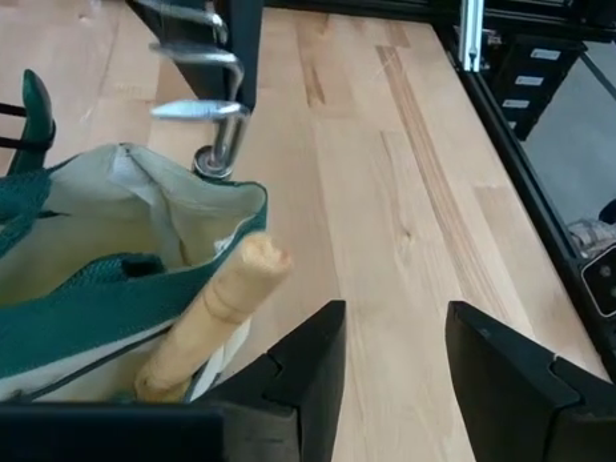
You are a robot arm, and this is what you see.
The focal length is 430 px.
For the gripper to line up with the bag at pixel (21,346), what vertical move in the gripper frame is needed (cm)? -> 1.4 down
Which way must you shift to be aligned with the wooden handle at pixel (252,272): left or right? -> left
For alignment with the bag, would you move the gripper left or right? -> left
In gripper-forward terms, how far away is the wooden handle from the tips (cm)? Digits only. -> 1.3
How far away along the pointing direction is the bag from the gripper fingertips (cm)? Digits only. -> 0.8
